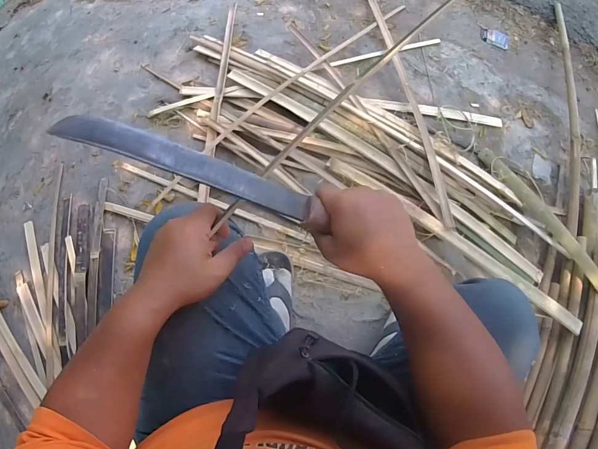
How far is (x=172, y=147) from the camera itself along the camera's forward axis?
1.168 feet

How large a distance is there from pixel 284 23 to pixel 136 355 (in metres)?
1.13

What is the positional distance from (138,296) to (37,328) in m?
0.62

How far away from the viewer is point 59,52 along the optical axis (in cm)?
107.0

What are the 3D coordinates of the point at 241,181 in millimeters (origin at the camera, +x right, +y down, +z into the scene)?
(-58, -44, 378)

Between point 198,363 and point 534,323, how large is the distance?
41.6 centimetres

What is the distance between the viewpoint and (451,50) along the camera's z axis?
1.08 meters

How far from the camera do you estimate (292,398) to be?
0.29 meters

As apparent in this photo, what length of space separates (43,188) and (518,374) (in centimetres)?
111.8

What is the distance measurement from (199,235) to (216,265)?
3.7 centimetres

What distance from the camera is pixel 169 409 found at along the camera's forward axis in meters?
0.41

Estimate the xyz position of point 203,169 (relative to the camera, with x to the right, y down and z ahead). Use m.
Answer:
(-0.094, -0.055, 0.367)

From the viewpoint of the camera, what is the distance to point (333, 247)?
15.49 inches

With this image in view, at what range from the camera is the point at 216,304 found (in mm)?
423

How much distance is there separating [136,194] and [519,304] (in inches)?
33.17

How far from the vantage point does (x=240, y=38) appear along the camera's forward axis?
1.09 m

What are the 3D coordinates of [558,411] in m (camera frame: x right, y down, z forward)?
(0.650, 0.441, 0.678)

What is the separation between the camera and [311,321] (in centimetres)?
80.1
